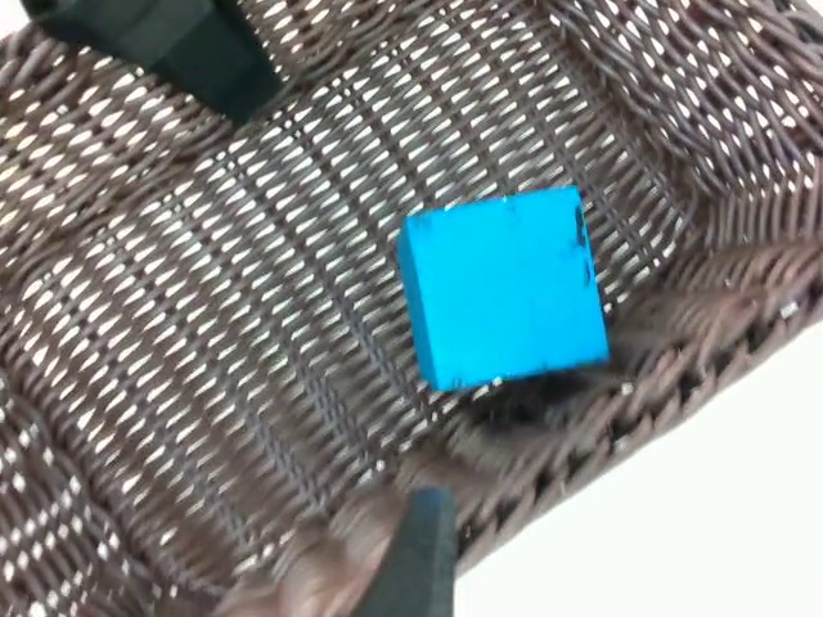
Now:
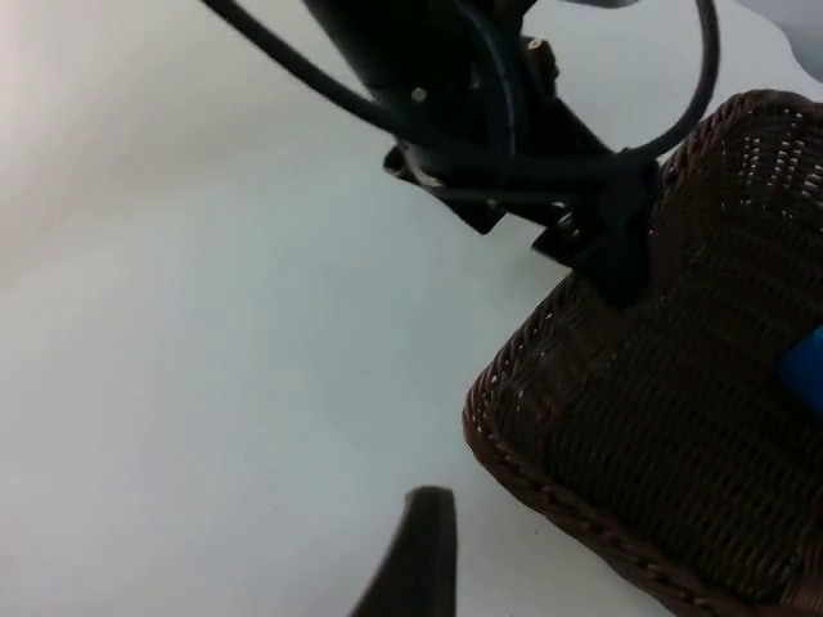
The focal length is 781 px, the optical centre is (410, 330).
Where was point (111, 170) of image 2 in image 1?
out of view
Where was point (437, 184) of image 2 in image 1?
out of view
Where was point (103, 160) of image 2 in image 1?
out of view
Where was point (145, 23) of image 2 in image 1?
out of view
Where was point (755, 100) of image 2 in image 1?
out of view
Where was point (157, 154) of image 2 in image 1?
out of view
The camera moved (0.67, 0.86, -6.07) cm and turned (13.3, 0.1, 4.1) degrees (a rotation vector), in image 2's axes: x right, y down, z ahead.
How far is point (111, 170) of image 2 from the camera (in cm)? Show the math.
Match in image 1: out of view, so can't triangulate
Estimated depth ≈ 54.0 cm
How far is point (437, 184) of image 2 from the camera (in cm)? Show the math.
Match in image 1: out of view, so can't triangulate
Estimated depth ≈ 33.1 cm
